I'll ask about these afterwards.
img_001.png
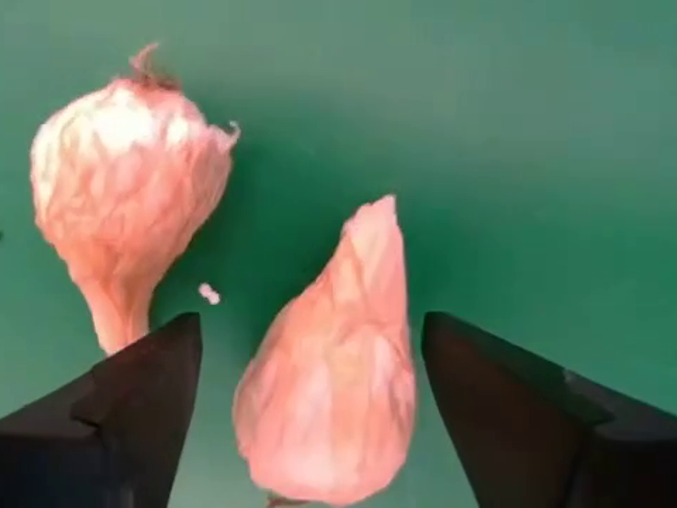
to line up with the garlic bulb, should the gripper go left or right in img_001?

left

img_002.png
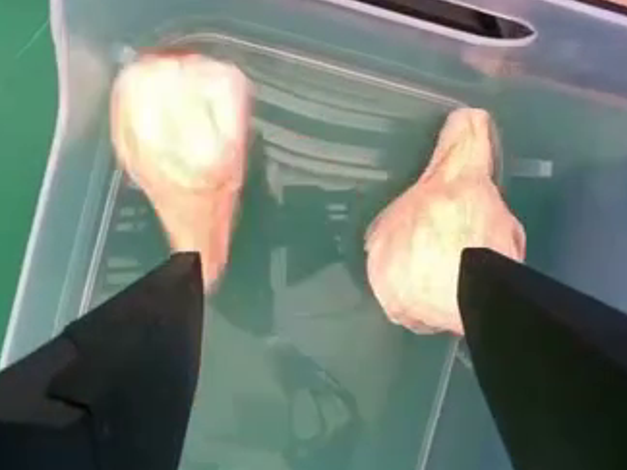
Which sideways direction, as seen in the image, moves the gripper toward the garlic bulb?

left

